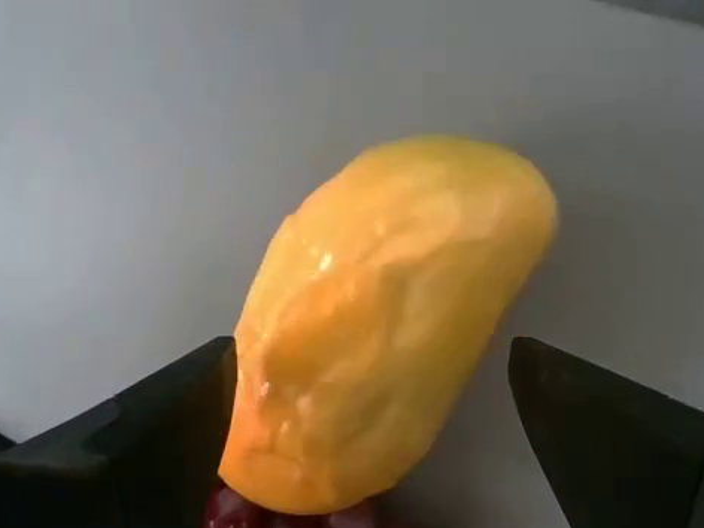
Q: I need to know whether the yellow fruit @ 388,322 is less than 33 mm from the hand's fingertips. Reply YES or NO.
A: YES.
